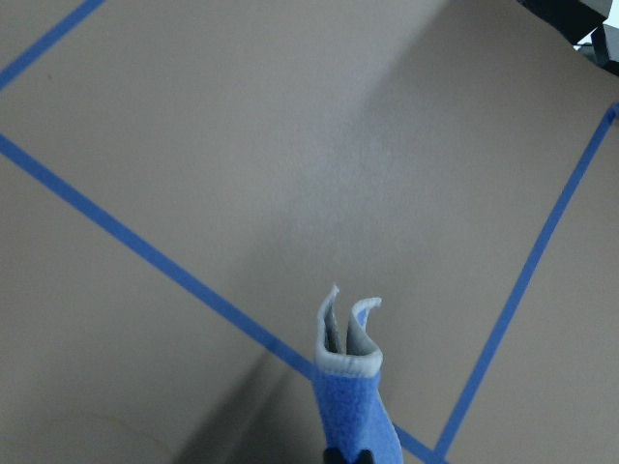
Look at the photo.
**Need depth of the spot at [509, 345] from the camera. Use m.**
Somewhere near 0.350 m.

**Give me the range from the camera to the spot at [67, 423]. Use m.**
Roughly 0.271 m.

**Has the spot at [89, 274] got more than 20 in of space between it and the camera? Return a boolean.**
False

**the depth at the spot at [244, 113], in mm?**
The depth is 347 mm.

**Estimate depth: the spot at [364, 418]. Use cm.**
15.6 cm or so.

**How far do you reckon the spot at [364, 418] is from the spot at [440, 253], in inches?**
Somewhere around 8.8 in.

